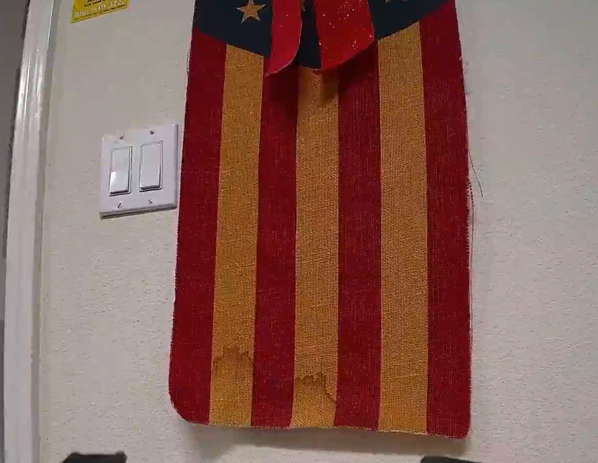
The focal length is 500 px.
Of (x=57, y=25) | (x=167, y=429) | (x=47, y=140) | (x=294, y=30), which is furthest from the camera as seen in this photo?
(x=57, y=25)

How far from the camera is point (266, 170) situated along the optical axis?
614mm

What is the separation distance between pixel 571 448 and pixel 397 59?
1.553ft

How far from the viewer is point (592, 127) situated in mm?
548

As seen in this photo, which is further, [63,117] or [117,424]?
[63,117]

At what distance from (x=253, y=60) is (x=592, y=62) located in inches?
15.79

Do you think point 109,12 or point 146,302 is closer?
point 146,302

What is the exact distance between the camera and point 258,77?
25.55 inches

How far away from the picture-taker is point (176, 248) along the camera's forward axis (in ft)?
1.964

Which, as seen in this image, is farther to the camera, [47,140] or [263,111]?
[47,140]

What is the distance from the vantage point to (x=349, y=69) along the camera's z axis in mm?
617

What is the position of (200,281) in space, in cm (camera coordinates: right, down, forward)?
(-11.6, 5.5, 58.6)

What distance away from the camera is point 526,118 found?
1.859 feet

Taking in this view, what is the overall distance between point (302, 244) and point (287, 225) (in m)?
0.030

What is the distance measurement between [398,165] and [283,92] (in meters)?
0.171

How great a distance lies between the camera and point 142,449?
0.569 metres

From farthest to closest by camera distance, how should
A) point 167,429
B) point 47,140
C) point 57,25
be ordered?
1. point 57,25
2. point 47,140
3. point 167,429

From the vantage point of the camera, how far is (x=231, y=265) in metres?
0.592

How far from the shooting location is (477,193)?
559 millimetres

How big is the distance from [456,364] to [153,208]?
1.360 feet

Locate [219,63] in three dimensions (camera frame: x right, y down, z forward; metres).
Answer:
(-0.100, -0.219, 0.663)

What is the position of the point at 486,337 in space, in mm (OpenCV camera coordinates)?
(202, 108, 518)

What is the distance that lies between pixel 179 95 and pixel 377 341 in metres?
0.412
